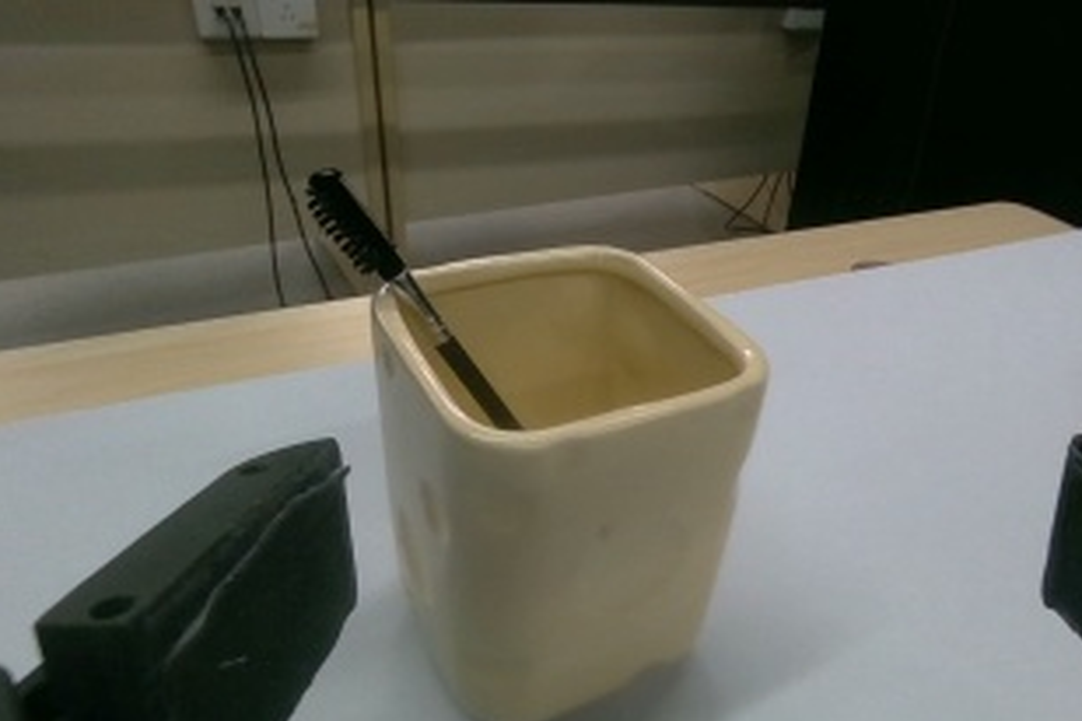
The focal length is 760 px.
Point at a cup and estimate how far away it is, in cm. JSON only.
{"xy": [562, 516], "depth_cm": 16.4}
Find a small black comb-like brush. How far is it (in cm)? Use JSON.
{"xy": [337, 211], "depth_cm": 18.0}
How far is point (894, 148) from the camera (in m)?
1.431
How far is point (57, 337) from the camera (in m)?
1.305
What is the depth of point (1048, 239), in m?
0.575
